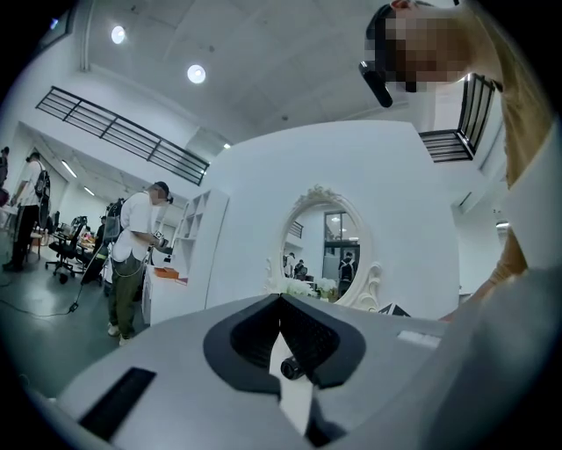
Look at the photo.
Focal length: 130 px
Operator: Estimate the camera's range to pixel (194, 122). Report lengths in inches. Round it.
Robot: Around 131 inches
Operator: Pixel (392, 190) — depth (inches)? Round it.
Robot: Around 21 inches
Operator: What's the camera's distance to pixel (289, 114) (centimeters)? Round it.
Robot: Around 373 centimeters
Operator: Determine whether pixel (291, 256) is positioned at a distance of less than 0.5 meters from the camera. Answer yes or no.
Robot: No
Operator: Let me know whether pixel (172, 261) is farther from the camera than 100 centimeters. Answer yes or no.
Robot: Yes
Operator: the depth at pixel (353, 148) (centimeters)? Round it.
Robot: Around 75 centimeters
